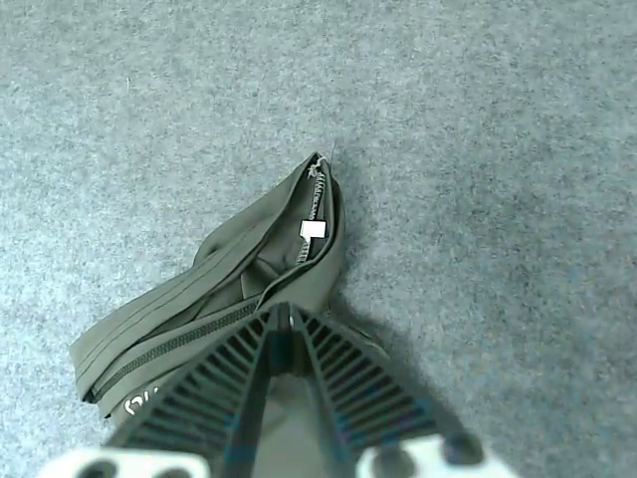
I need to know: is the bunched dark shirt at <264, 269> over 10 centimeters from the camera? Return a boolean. true
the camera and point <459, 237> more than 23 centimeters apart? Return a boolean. true
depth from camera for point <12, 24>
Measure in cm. 41.9 centimeters or so.
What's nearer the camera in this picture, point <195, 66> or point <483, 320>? The closer one is point <483, 320>.
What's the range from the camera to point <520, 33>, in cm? The depth is 34.5 centimeters.
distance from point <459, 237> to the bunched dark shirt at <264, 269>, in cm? Somewhere around 13.9 centimeters.
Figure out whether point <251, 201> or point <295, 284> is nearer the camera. Point <295, 284> is the nearer one.
